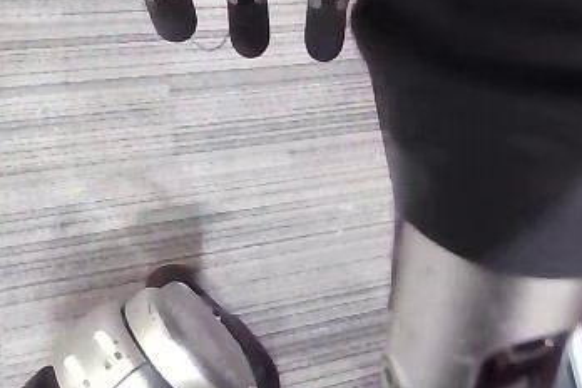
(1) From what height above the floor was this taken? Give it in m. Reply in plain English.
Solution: The lens's height over the floor is 0.581 meters.
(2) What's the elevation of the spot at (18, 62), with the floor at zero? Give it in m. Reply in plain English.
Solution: The spot at (18, 62) is 0.000 meters above the floor.
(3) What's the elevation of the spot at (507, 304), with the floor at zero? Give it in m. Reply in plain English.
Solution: Measured up from the floor, the spot at (507, 304) is at 0.500 meters.
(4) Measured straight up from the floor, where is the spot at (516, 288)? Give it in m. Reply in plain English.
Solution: Measured up from the floor, the spot at (516, 288) is at 0.503 meters.
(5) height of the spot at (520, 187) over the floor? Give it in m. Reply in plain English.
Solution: Relative to the floor, the height of the spot at (520, 187) is 0.516 meters.
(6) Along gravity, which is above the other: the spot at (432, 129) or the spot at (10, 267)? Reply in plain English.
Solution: The one that's higher is the spot at (432, 129).
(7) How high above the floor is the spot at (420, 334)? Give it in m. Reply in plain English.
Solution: The spot at (420, 334) is 0.485 meters above the floor.
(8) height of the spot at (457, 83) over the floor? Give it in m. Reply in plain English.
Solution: Measured up from the floor, the spot at (457, 83) is at 0.521 meters.
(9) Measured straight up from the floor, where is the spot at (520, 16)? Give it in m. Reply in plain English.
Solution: Relative to the floor, the height of the spot at (520, 16) is 0.531 meters.
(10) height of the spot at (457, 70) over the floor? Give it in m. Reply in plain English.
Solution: The spot at (457, 70) is 0.522 meters above the floor.
